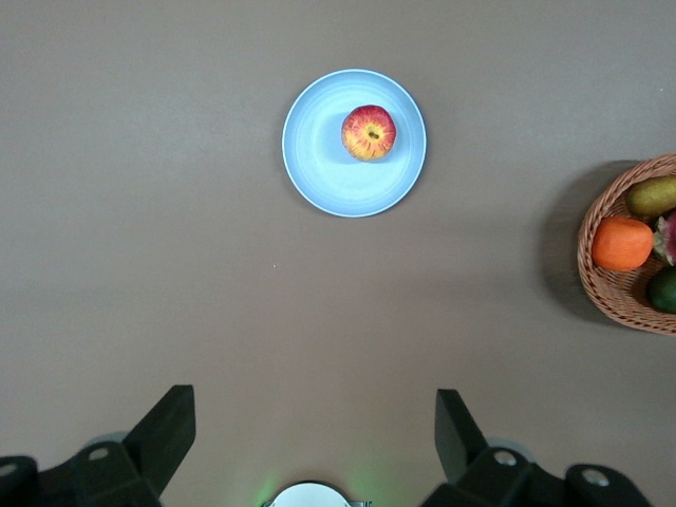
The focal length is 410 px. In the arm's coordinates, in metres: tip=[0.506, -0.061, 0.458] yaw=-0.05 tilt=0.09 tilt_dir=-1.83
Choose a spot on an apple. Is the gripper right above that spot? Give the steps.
Apple: at (370, 131)
Going straight down, the gripper lands at: (340, 246)
Offset right in the image ~ 0.043 m
Offset up in the image ~ 0.158 m
Image right, in the arm's axes = (cos(yaw), sin(yaw)) = (cos(-0.05), sin(-0.05)) = (0.999, -0.050)
Image up, in the arm's axes = (-sin(yaw), cos(yaw)) = (0.050, 0.999)
Move = offset right * image right + offset up * image up = 0.043 * (0.999, -0.050) + 0.158 * (0.050, 0.999) = (0.051, 0.156) m
Target = tip + move = (0.506, -0.061) + (0.051, 0.156) = (0.557, 0.095) m
Distance to move = sqrt(0.051**2 + 0.156**2) = 0.164 m
Lined up (within 0.02 m)? 0.164 >= 0.02, so no
